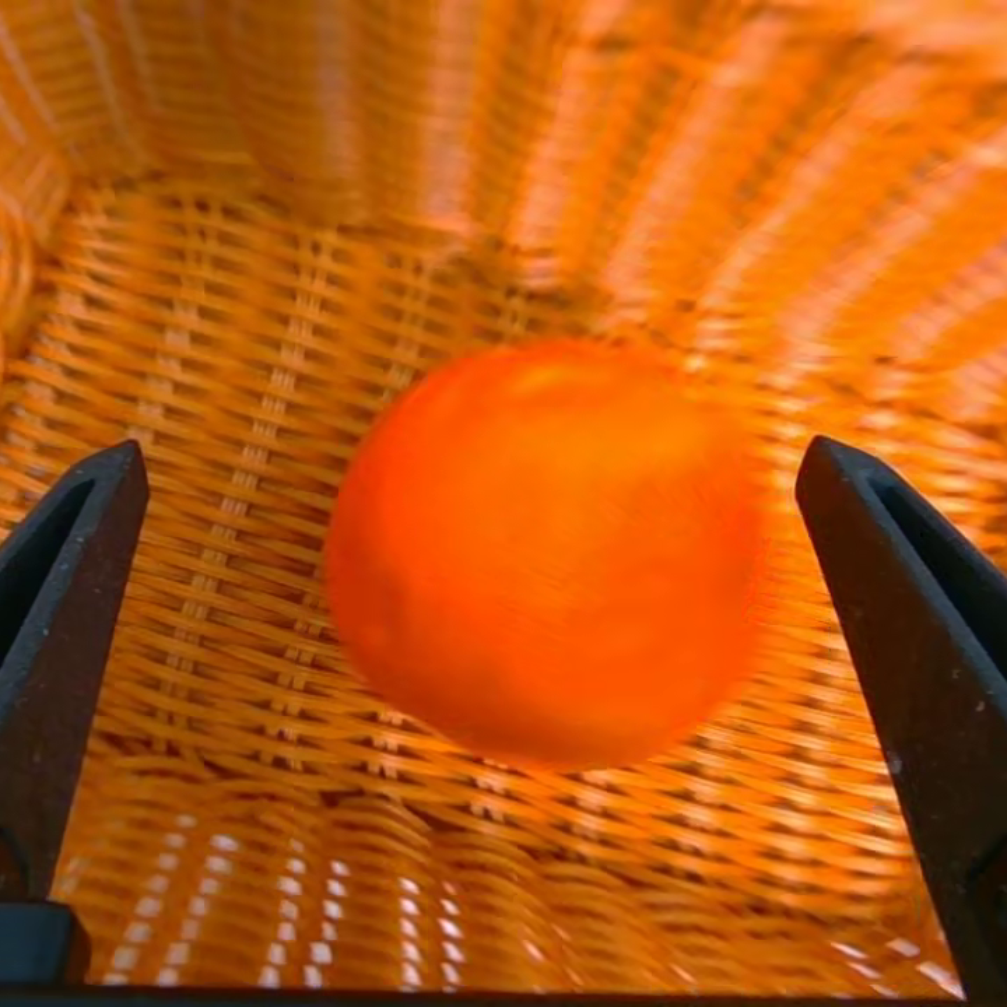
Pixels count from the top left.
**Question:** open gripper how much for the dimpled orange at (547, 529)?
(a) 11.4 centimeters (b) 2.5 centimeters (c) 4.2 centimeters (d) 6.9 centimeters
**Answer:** d

